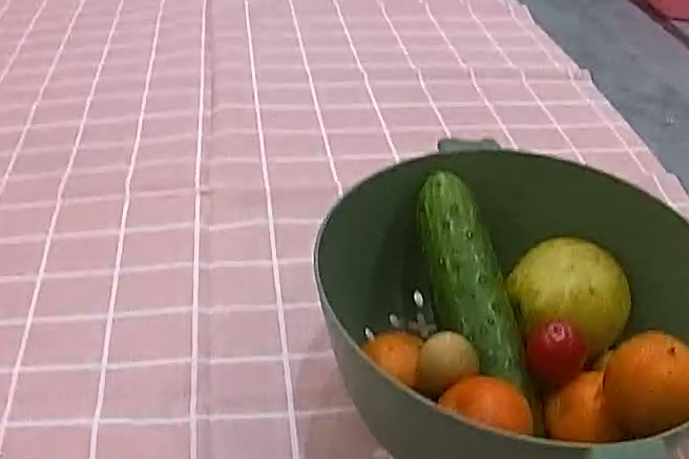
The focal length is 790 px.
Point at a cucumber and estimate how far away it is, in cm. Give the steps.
Pixel: (466, 273)
Endpoints: (431, 298), (503, 277)
Span in pixels = √((503 - 431)² + (298 - 277)²) = 75 px
True span ≈ 3.5 cm
Distance from the camera = focal length × true span / span in pixels = 790 × 3.5 / 75 = 36.9 cm
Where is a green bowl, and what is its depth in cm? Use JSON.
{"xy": [676, 242], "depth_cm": 33.7}
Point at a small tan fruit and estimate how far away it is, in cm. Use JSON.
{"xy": [445, 362], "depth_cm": 31.2}
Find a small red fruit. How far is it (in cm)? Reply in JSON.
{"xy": [554, 352], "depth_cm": 31.9}
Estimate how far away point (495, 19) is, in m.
0.737
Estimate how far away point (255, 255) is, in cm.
45.7
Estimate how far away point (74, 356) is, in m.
0.403
